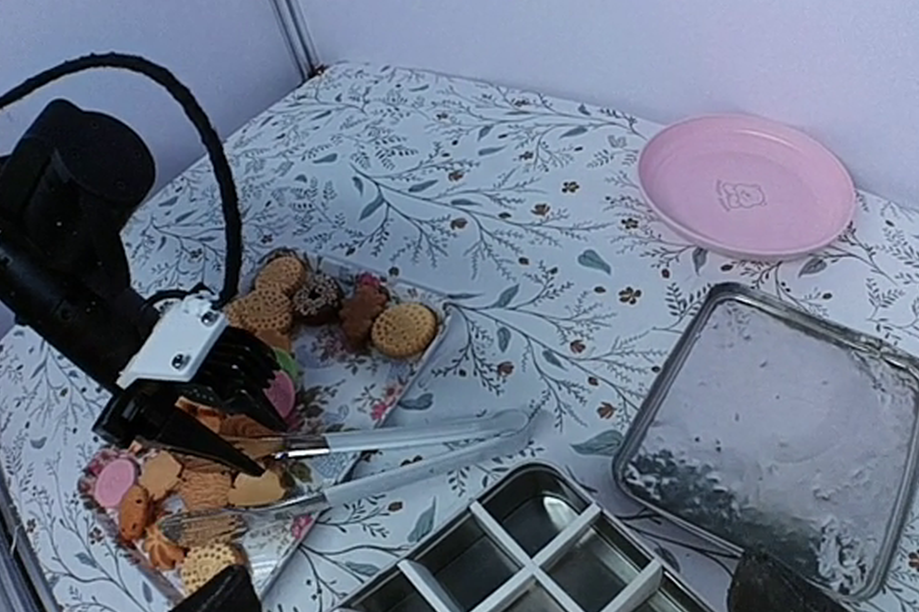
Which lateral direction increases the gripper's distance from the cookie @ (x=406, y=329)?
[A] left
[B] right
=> [B]
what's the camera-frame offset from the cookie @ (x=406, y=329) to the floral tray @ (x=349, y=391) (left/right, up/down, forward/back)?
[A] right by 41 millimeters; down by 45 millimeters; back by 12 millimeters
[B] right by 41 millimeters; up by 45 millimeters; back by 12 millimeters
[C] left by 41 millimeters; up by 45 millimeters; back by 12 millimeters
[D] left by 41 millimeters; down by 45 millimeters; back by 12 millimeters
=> [D]
